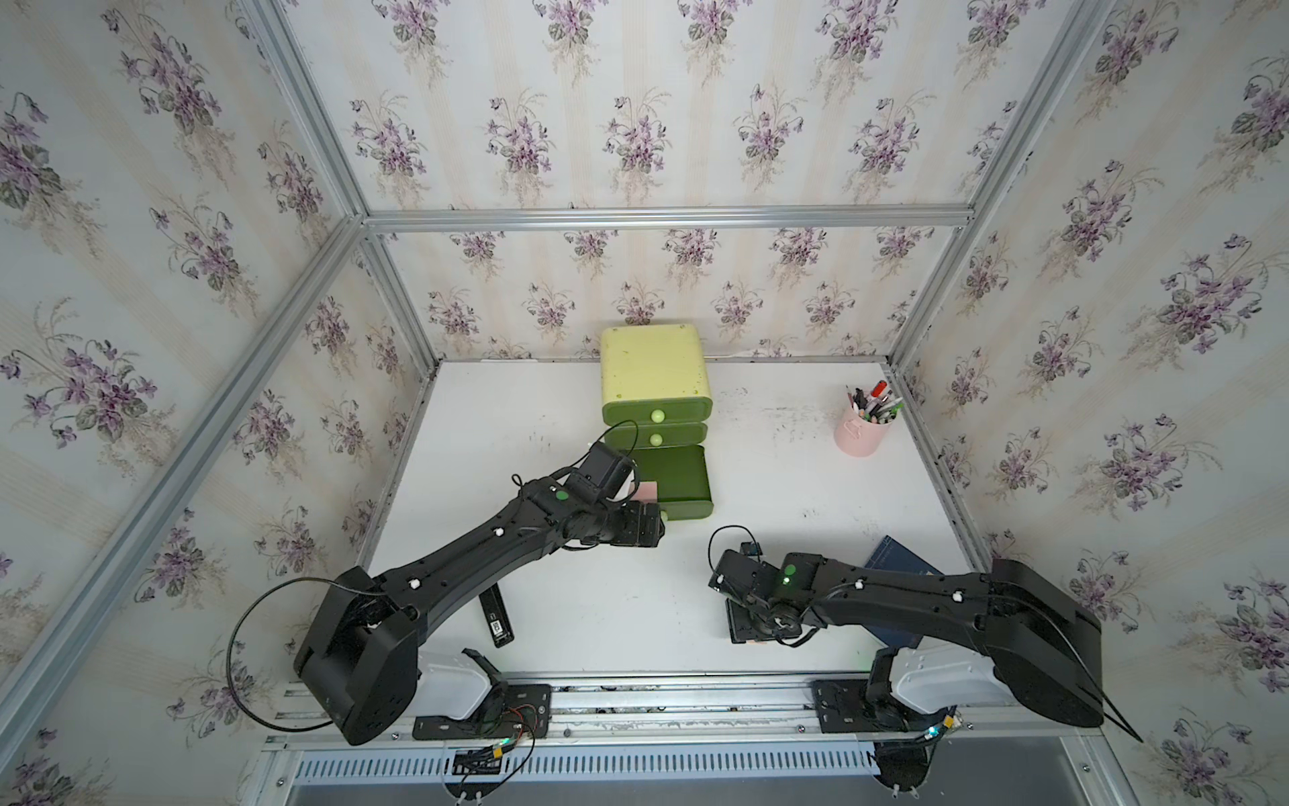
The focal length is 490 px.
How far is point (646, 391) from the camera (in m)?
0.87
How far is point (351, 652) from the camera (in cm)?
44.2
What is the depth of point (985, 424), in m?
1.00
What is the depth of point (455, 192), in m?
0.94
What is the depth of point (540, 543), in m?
0.55
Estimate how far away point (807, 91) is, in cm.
83.4
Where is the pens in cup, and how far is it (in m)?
(879, 405), 1.012 m
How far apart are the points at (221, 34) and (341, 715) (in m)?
0.88
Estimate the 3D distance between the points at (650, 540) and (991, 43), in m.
0.94
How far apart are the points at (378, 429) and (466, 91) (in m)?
0.67
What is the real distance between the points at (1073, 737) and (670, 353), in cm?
86.3
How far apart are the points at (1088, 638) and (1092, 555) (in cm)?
43.2
